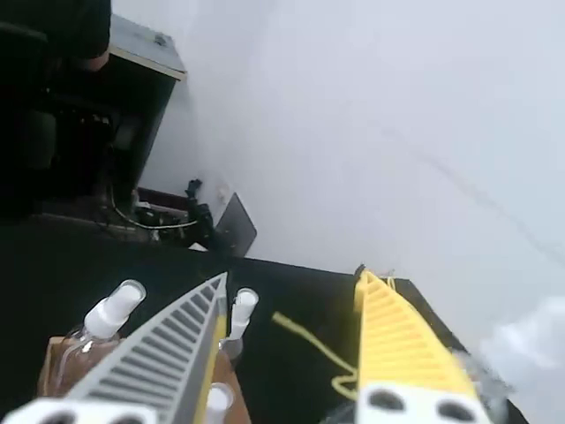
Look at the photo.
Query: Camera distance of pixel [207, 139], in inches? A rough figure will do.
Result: Roughly 75in from the viewpoint.
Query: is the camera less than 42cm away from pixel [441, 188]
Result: No
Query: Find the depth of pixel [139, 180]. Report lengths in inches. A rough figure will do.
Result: 84in or so.
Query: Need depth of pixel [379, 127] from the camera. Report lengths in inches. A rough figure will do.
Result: Approximately 41in.
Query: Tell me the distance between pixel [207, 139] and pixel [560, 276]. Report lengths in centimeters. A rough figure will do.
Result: Estimated: 153cm.
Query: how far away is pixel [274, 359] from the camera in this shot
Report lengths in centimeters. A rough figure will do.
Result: It's 54cm away.
